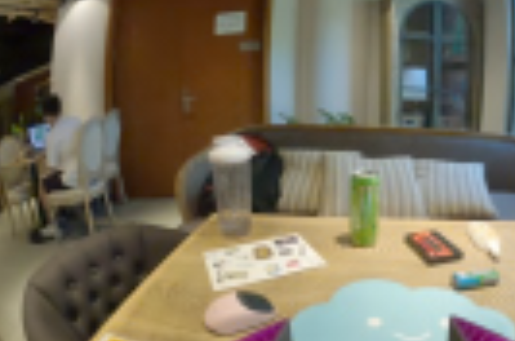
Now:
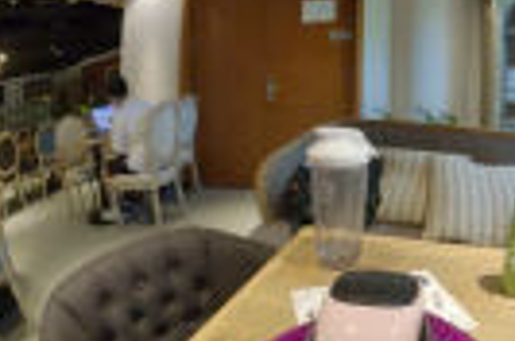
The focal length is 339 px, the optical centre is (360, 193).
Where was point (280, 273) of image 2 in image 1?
[195, 242]
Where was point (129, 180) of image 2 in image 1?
[64, 195]
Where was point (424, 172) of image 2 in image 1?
[318, 168]
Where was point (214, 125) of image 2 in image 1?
[136, 138]
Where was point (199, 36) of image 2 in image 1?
[121, 52]
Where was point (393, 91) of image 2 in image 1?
[297, 96]
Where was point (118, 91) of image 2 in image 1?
[52, 108]
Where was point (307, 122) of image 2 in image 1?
[219, 130]
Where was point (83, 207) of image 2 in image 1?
[24, 226]
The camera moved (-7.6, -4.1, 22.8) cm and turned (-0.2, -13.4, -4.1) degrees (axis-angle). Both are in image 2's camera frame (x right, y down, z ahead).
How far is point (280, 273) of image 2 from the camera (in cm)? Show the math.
Match in image 1: (195, 242)
Lens distortion: too large to triangulate
Depth ≈ 52.5 cm
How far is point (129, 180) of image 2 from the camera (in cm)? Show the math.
Match in image 1: (64, 195)
Lens distortion: too large to triangulate
Depth ≈ 217.0 cm
